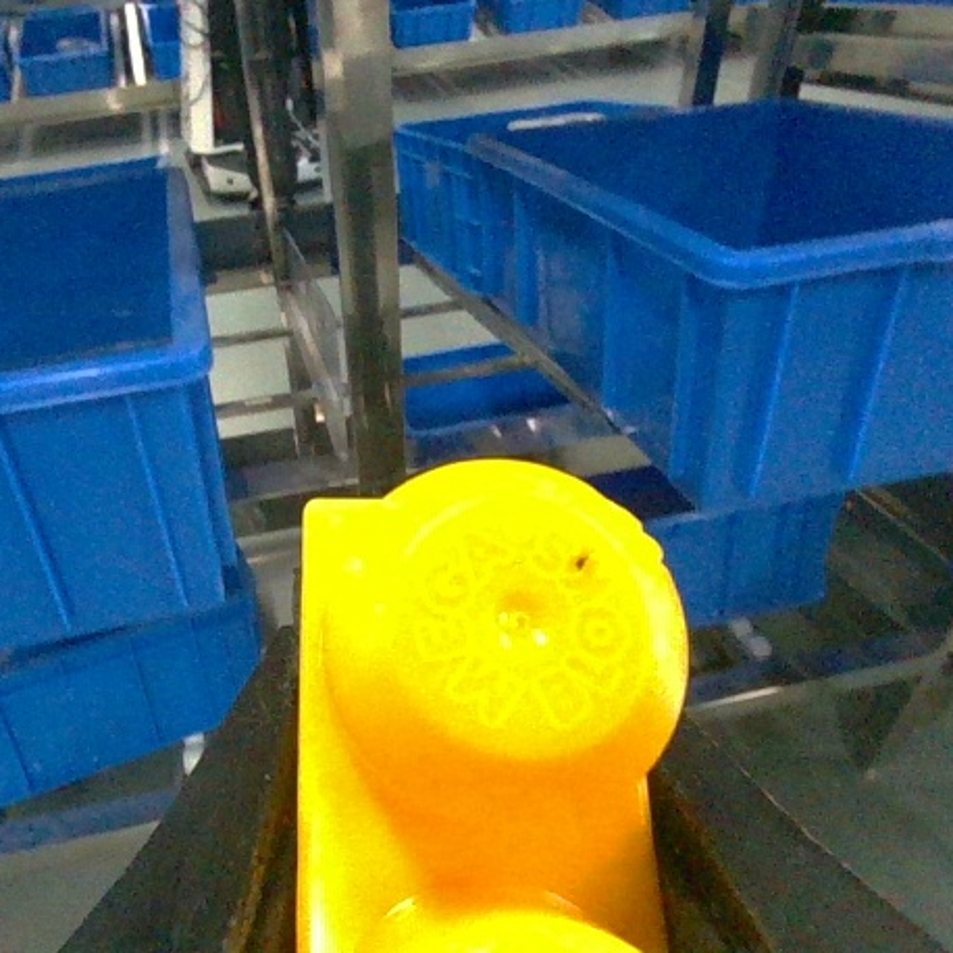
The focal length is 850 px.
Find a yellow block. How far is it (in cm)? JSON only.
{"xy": [496, 635], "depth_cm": 6.5}
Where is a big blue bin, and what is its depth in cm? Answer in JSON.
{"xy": [783, 313], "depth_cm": 45.2}
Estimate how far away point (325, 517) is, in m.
0.080
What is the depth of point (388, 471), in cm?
63.3
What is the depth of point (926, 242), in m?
0.433
